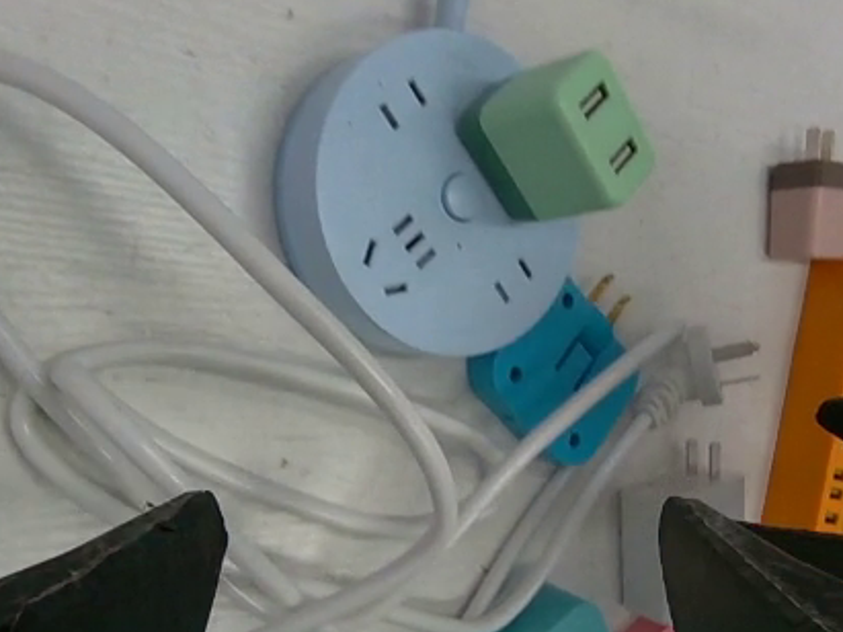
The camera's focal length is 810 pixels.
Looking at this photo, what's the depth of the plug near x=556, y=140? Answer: 22.3cm, roughly.
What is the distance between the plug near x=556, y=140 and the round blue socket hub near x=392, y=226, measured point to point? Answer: Close to 5.4cm.
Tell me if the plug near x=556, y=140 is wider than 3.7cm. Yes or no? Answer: Yes
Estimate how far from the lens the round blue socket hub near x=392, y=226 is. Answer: 24.1cm, roughly.
